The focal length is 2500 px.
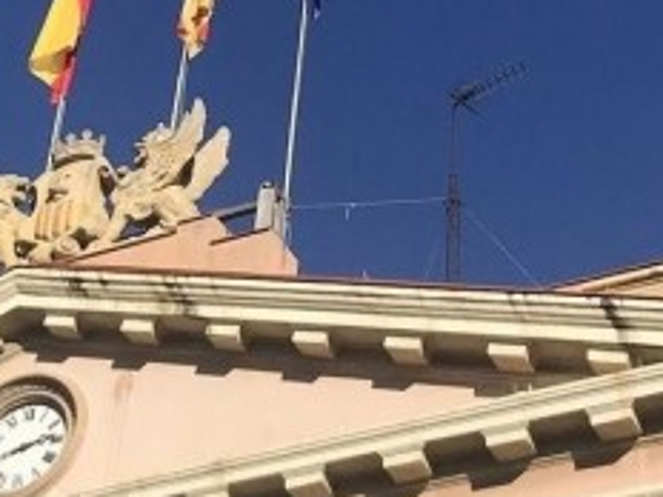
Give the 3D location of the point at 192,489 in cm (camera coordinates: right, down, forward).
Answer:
(-126, 219, 2270)

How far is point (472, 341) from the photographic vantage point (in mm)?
22160

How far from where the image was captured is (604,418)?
2113 centimetres

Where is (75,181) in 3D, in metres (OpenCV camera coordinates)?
(-2.76, -0.72, 26.95)

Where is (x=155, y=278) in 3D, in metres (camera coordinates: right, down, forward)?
(-1.70, 0.29, 24.19)

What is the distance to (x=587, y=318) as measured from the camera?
2157cm

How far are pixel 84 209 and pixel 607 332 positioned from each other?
7.25 metres

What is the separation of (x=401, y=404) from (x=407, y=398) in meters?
0.07

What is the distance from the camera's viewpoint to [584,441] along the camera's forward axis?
843 inches

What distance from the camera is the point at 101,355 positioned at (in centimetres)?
2483

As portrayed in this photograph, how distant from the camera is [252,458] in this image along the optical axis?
73.9ft

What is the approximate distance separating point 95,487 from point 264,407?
1.83m

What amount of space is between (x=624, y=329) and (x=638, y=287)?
48.1 inches

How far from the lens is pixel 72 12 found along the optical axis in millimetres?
30934

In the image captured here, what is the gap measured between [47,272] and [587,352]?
6192mm

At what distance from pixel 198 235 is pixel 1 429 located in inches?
110

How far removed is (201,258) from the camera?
2525cm

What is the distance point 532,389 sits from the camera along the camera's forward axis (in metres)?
21.7
